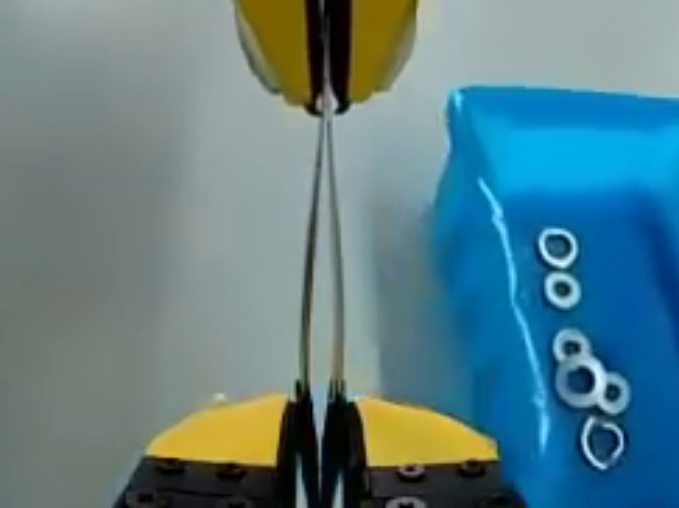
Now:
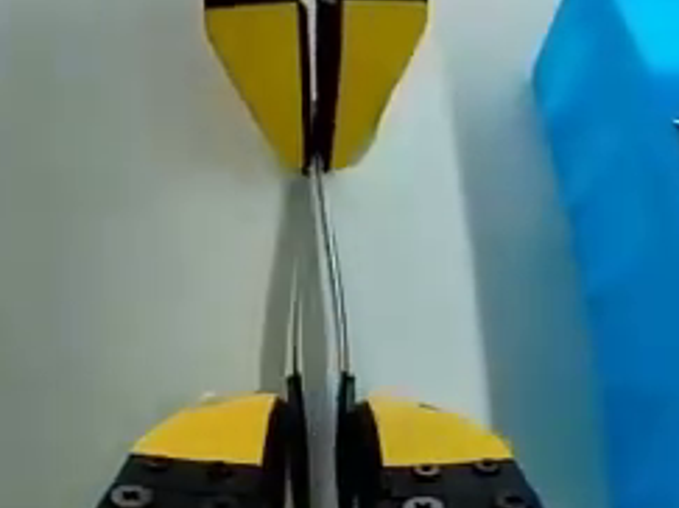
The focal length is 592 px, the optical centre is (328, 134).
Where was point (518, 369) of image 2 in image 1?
hidden
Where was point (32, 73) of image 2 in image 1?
[39, 192]
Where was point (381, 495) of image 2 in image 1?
on the gripper
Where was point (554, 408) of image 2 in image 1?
hidden
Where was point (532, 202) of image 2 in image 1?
[429, 302]
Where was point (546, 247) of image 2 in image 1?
[438, 336]
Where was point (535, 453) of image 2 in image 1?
hidden
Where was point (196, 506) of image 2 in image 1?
on the gripper
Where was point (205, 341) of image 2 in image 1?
[175, 403]
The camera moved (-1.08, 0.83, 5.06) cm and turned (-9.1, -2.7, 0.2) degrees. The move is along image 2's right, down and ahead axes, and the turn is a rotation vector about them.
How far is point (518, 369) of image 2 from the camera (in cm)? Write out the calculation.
In image 1: hidden, so can't triangulate
Estimated depth ≈ 12.9 cm
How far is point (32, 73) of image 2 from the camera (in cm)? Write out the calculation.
In image 1: (39, 192)
Lens distortion: too large to triangulate
Estimated depth ≈ 17.1 cm
